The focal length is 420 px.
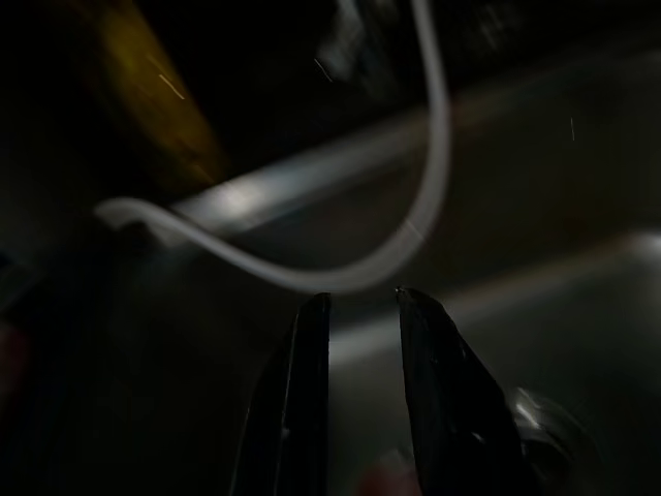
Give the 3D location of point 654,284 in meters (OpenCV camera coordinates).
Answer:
(0.278, 0.042, 0.357)

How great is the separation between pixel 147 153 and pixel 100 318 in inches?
6.75

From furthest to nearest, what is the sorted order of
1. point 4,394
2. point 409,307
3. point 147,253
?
point 147,253, point 4,394, point 409,307

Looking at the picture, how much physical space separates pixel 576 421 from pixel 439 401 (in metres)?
0.32

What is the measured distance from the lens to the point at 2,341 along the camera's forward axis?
25.5cm

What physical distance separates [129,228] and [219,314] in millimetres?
116

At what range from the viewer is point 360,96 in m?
0.38

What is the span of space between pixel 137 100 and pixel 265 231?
0.552 feet

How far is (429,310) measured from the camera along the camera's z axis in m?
0.09

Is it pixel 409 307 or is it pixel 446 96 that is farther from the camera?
pixel 446 96

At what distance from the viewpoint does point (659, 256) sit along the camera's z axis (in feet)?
1.19

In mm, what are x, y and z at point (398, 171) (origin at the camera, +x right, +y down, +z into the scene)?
(58, -57, 362)

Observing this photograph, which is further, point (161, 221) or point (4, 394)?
point (161, 221)

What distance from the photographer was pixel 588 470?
293 millimetres

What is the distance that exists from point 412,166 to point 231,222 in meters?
0.17

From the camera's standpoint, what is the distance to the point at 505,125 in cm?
34.0

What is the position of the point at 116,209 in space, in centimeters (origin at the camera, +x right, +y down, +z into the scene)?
(-20.1, -2.5, 39.1)

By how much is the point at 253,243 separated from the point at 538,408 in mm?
277

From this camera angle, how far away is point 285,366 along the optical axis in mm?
75

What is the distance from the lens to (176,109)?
38.8 centimetres

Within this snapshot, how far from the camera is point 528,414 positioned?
32.9cm

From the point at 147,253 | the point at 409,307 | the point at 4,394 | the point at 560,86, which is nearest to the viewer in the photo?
the point at 409,307
